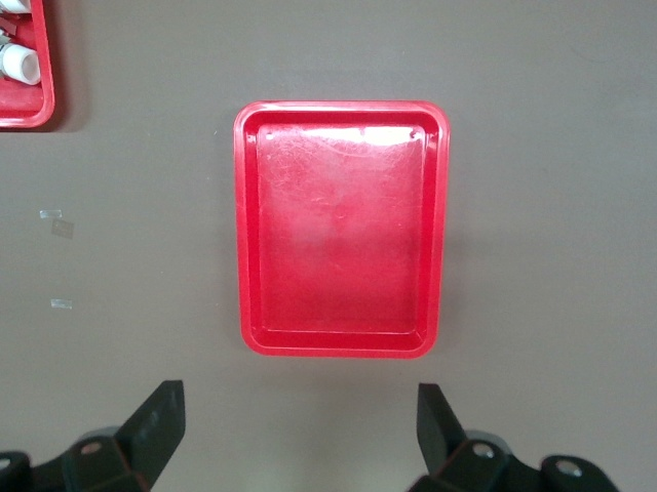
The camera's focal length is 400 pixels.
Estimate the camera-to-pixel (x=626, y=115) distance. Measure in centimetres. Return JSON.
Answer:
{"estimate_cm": 49.2}
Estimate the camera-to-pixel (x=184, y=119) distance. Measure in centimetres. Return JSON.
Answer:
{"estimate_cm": 51.7}
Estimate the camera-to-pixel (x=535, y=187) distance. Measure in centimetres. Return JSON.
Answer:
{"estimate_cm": 51.4}
